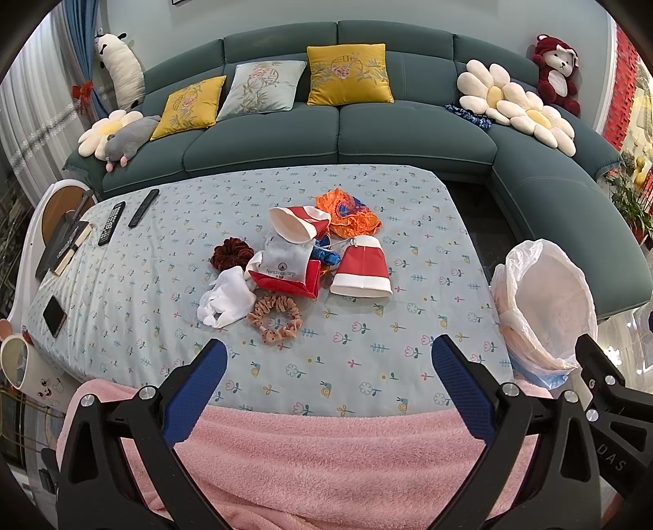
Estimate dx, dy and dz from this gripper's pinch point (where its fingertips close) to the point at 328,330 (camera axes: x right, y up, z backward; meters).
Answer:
(0.002, -0.054, -0.206)

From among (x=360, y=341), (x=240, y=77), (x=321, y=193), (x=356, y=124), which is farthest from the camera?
(x=240, y=77)

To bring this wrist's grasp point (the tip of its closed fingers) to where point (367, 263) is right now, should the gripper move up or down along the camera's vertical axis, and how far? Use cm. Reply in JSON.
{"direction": "up", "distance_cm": 3.7}

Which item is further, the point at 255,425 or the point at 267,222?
the point at 267,222

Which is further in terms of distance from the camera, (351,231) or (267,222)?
(267,222)

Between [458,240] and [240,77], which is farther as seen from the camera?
[240,77]

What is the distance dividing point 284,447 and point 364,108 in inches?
48.13

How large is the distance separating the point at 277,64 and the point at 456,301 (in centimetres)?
138.3

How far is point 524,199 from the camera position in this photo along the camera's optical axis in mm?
658

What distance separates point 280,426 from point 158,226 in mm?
526

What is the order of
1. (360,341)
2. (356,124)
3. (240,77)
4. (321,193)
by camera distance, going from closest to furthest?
1. (360,341)
2. (321,193)
3. (356,124)
4. (240,77)

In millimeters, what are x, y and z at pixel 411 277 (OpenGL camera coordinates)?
(132, -19, -381)

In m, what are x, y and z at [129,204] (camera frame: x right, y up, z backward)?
(-0.632, 0.192, -0.601)

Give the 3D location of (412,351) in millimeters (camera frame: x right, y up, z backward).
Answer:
(112, -115, -307)

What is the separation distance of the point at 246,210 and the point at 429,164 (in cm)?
77.3

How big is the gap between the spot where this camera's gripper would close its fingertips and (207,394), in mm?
69

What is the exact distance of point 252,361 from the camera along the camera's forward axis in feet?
1.025

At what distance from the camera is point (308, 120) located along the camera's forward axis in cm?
94.3

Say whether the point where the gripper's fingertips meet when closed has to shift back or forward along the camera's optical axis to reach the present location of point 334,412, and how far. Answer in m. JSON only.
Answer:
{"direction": "forward", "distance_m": 0.135}

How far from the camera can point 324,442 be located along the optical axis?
0.210m

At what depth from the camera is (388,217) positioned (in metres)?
0.466

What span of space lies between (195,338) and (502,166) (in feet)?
3.745

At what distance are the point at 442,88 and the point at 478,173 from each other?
2.035ft

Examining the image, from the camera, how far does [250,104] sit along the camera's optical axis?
3.330 feet

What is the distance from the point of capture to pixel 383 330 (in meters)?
0.329

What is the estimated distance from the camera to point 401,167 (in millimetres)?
586

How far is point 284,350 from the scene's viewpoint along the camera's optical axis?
1.053ft
